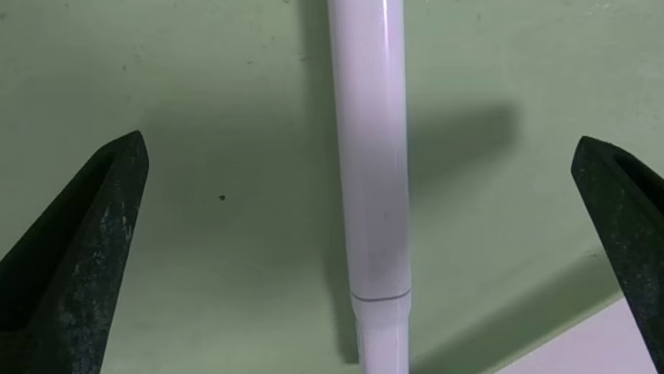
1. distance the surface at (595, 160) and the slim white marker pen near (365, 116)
The surface at (595, 160) and the slim white marker pen near (365, 116) sit about 1.9 inches from each other.
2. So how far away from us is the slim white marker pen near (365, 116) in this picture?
From the lens, the slim white marker pen near (365, 116) is about 5.0 inches away.
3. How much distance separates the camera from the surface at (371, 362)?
The photo places the surface at (371, 362) at a depth of 6.2 inches.
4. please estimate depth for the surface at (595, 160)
From the viewpoint of this photo, the surface at (595, 160) is 4.5 inches away.
